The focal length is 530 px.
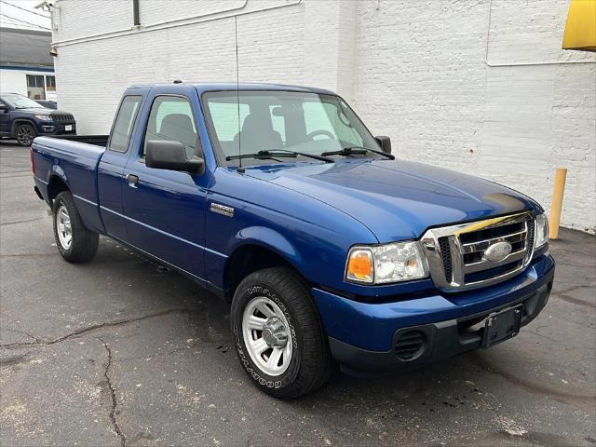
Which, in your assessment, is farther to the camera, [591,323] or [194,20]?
[194,20]

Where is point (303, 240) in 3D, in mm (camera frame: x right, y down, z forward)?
(27, 90, 2775)

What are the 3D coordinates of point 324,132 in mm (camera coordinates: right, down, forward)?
(208, -710, 4145)

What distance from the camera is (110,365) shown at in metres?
3.54

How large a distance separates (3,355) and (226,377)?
1.59 metres

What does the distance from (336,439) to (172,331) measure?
180cm

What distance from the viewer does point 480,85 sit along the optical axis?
8484 mm

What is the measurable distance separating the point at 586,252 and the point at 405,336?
5254 millimetres

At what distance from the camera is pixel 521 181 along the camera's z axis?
834 cm

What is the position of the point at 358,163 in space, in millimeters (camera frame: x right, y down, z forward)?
(434, -427, 3768)

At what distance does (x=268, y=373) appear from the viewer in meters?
3.13

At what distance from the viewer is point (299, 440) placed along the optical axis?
2.77 m

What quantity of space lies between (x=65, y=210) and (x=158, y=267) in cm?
114

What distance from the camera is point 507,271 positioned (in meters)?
3.01

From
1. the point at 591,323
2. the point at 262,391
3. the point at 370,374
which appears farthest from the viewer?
the point at 591,323

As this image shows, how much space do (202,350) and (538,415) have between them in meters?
2.21

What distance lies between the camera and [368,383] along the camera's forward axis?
3379 millimetres

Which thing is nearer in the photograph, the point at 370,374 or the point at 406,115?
the point at 370,374

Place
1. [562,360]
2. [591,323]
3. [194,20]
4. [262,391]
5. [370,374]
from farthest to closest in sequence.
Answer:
[194,20] → [591,323] → [562,360] → [262,391] → [370,374]

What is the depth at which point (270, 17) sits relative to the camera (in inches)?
452

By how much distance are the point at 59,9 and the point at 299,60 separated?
12.9m

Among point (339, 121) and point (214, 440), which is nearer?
point (214, 440)

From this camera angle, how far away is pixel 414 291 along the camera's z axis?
261cm
